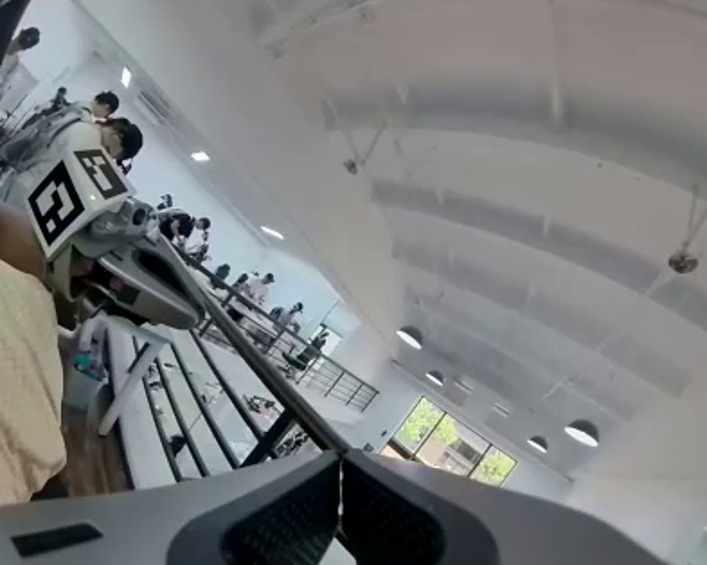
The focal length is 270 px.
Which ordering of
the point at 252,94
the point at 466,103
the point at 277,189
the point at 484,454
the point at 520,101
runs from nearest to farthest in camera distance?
the point at 520,101 < the point at 466,103 < the point at 252,94 < the point at 277,189 < the point at 484,454

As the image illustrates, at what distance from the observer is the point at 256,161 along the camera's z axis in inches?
146.88

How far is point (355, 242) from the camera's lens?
5618 mm

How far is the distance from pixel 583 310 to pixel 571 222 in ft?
5.145

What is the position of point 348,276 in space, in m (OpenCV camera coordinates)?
(-0.119, -0.145, 6.035)

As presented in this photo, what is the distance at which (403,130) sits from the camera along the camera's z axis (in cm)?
311.3

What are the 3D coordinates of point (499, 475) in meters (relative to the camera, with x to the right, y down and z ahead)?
(3.661, 4.650, 5.234)

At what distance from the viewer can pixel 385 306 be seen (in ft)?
22.986

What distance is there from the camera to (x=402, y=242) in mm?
5757

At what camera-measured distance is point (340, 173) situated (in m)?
4.547

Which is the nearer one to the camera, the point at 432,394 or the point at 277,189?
the point at 277,189

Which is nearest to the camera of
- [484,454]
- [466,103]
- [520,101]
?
[520,101]

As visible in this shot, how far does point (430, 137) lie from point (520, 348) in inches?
173.92

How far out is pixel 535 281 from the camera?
3.662 metres

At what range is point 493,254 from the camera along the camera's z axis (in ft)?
12.943

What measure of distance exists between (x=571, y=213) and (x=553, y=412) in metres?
5.238

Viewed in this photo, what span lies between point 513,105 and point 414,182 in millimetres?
1972

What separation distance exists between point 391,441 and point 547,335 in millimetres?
4147

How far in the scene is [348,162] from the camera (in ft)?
10.126

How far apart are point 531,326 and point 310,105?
200.01 inches

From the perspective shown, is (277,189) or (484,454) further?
(484,454)

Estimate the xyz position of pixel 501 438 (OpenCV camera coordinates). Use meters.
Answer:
(3.678, 3.726, 5.549)

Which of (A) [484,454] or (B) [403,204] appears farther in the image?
(A) [484,454]
